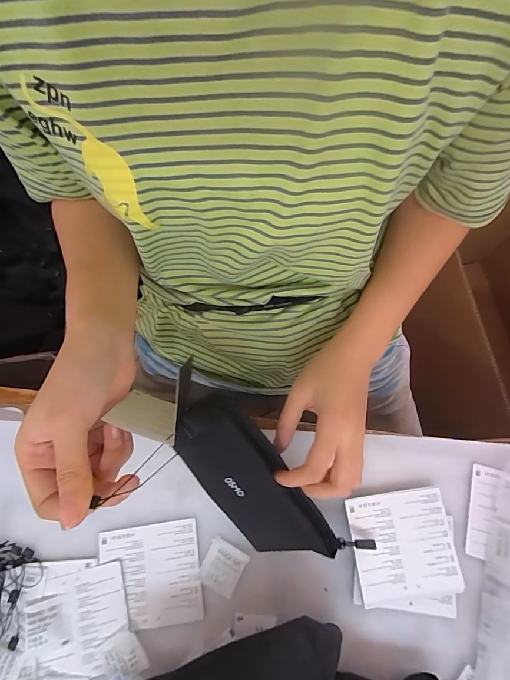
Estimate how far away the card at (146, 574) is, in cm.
34.3
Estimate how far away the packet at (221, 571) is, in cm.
34.2
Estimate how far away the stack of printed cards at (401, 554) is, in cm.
33.9
